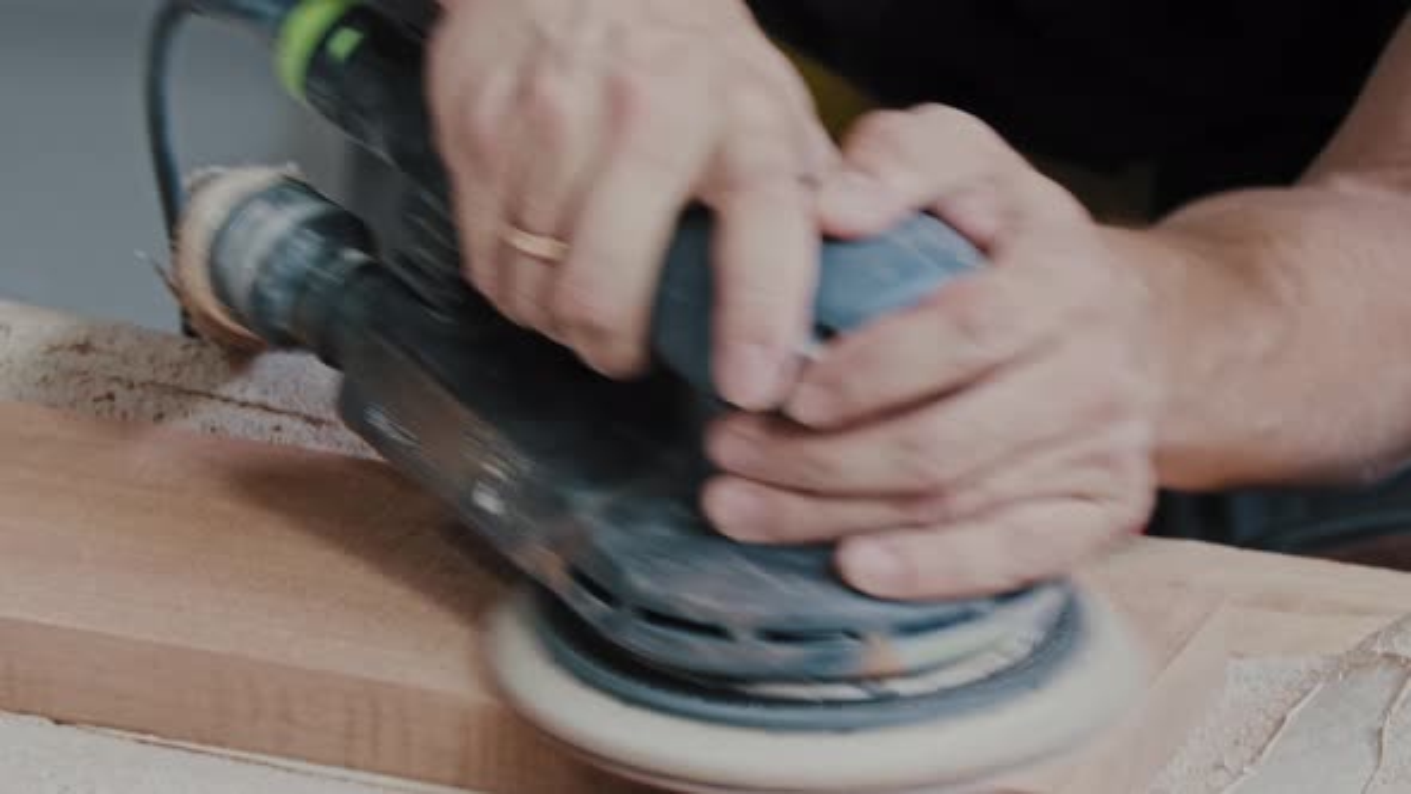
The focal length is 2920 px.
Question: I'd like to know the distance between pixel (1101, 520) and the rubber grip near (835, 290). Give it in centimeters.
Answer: 10.1 centimeters

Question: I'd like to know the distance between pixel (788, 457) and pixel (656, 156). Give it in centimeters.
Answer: 7.3 centimeters

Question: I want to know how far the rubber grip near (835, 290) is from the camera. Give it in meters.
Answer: 0.626 meters

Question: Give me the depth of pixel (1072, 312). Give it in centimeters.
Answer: 65.9 centimeters

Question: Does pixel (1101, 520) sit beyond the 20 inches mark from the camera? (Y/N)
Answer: Y

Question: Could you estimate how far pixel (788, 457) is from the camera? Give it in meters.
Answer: 0.647 meters

